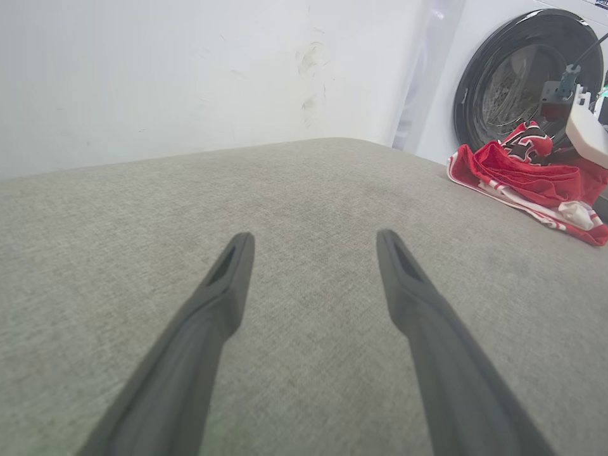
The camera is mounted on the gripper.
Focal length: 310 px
Query: What's farther from the viewpoint: pixel column 276, row 16 or pixel column 45, row 132?
Result: pixel column 276, row 16
Query: What's farther from the viewpoint: pixel column 607, row 394 or the grey fabric cushion seen at column 305, row 190?
Result: grey fabric cushion seen at column 305, row 190
Query: What's farther from the viewpoint: pixel column 334, row 159 or pixel column 528, row 284?
Result: pixel column 334, row 159
Query: What's farther from the viewpoint: pixel column 27, row 145 or pixel column 152, row 201?
Result: pixel column 27, row 145
